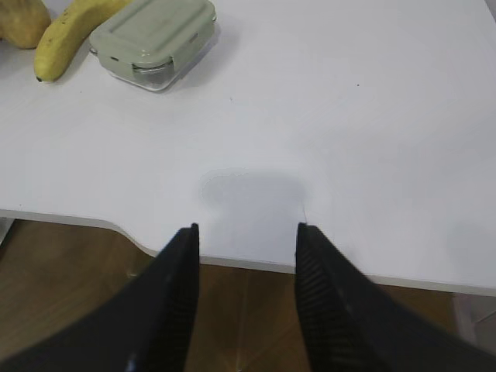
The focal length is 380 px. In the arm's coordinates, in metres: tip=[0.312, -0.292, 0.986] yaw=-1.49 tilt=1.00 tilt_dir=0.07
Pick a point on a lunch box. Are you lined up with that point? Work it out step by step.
Lunch box: at (152, 37)
Going straight down, the gripper lands at: (238, 350)
Offset right in the image ≈ -0.093 m
Offset up in the image ≈ 0.308 m
Image right, in the arm's axes = (cos(yaw), sin(yaw)) = (cos(-1.49), sin(-1.49)) = (0.081, -0.997)
Image up, in the arm's axes = (-sin(yaw), cos(yaw)) = (0.997, 0.081)
Move = offset right × image right + offset up × image up = -0.093 × (0.081, -0.997) + 0.308 × (0.997, 0.081) = (0.300, 0.118) m
Target = tip + move = (0.312, -0.292) + (0.300, 0.118) = (0.612, -0.174) m
Distance to move = √(0.300² + 0.118²) = 0.322 m
Lined up (within 0.02 m)? 0.322 ≥ 0.02, so no
